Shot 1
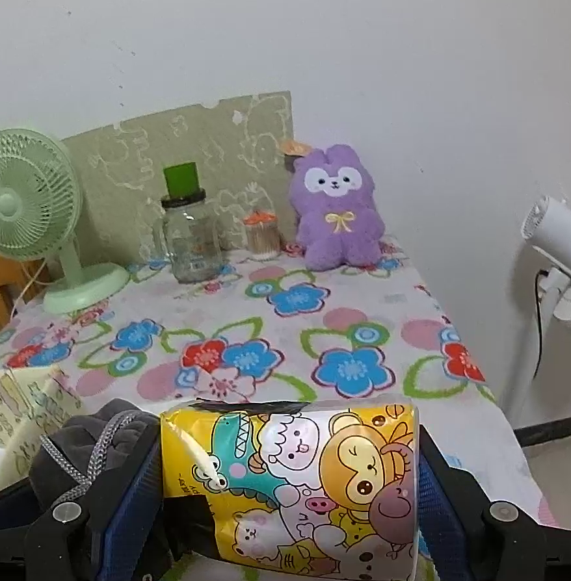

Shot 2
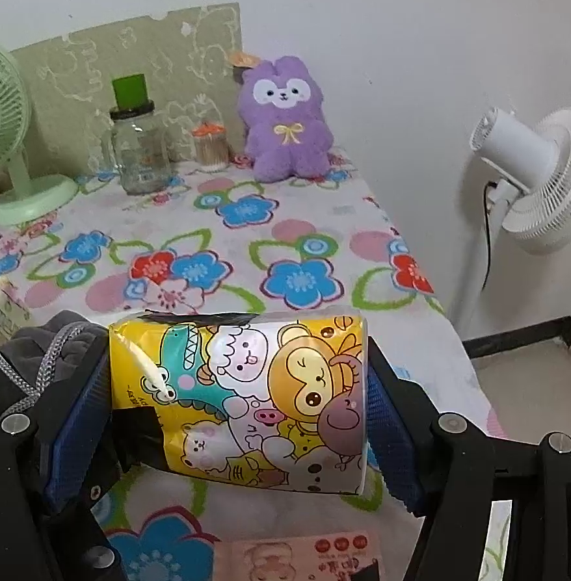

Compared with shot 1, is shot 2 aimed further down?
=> Yes
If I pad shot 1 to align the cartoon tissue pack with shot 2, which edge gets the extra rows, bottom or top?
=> Bottom
